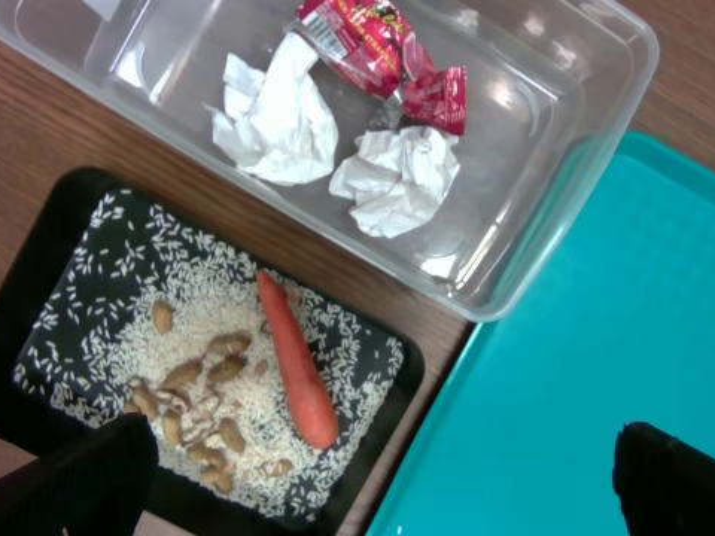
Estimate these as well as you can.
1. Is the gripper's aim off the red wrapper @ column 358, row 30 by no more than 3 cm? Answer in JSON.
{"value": false}
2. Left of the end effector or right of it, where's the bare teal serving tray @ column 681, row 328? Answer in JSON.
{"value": "right"}
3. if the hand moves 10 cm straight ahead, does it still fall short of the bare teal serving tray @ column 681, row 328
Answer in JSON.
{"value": true}
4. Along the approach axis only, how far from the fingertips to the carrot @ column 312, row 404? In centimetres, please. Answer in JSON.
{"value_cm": 18.4}
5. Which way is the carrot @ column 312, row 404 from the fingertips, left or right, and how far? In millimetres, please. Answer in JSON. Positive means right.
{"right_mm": -51}
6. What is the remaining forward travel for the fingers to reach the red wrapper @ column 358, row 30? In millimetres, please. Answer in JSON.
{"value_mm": 283}
